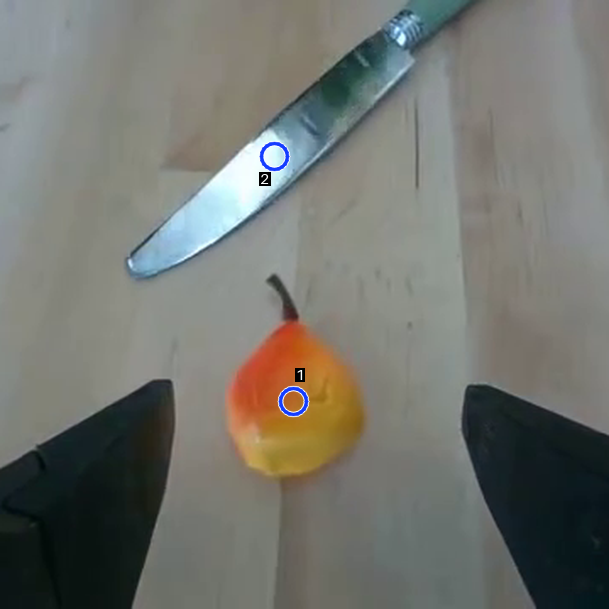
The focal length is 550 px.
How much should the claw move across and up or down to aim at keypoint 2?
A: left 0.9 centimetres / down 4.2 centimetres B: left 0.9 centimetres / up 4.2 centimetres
B
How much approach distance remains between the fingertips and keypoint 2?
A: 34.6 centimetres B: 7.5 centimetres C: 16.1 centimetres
B
